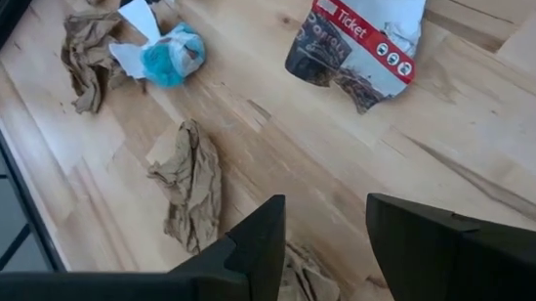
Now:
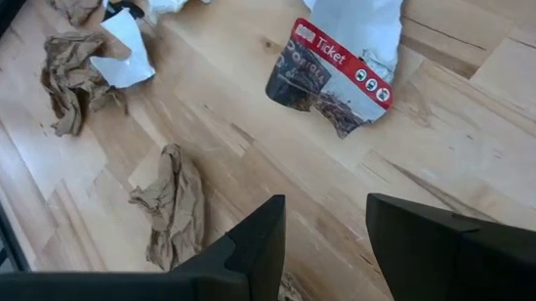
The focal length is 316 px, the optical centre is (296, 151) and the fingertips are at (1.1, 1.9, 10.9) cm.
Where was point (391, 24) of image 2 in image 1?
out of view
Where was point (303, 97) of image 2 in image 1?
[322, 72]
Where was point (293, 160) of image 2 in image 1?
[311, 136]
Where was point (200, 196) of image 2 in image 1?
[217, 172]
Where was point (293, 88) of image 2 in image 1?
[313, 62]
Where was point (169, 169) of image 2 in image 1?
[186, 144]
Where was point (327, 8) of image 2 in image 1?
out of view
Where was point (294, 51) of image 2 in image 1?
[315, 23]
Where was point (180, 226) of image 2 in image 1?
[197, 200]
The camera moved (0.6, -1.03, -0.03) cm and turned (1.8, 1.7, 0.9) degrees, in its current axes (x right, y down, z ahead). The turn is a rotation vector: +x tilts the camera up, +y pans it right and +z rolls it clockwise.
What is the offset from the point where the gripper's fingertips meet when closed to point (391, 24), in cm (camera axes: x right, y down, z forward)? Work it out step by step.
Match in image 1: out of view, so can't triangulate
Estimated depth ≈ 20.6 cm
Right of the camera = (x - centre x) · depth / focal length = (391 - 296) · 20.6 / 316 = 6.2 cm
Down from the camera = (y - centre y) · depth / focal length = (24 - 151) · 20.6 / 316 = -8.3 cm
From the fingertips = (right, down, depth) - fingertips = (6.2, -8.3, 20.6) - (1.1, 1.9, 10.9) = (5.1, -10.2, 9.7) cm
Between the fingers? no
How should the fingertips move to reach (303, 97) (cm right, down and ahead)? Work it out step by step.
Match in image 1: (322, 72)
Lens distortion: small
Without the rotation = (322, 72) rotated by (-1.8, -1.7, -0.9) degrees = (311, 82)
Shift in y = 82 - 97 = -15 px
Pixels from centre = 82 - 151 = -69 px
Depth = (focal length · move down - pixels from centre · move ahead) / shift = (316 · (-1.03) - (-69) · (-0.03)) / (-15) = (-325.48 - 2.07) / (-15) = -327.55 / (-15) = 21.8 cm
Right of the camera = (x - centre x) · depth / focal length = (303 - 296) · 21.8 / 316 = 0.5 cm
Down from the camera = (y - centre y) · depth / focal length = (97 - 151) · 21.8 / 316 = -3.7 cm
From the fingertips = (right, down, depth) - fingertips = (0.5, -3.7, 21.8) - (1.1, 1.9, 10.9) = (-0.6, -5.6, 10.9) cm
Between the fingers? no
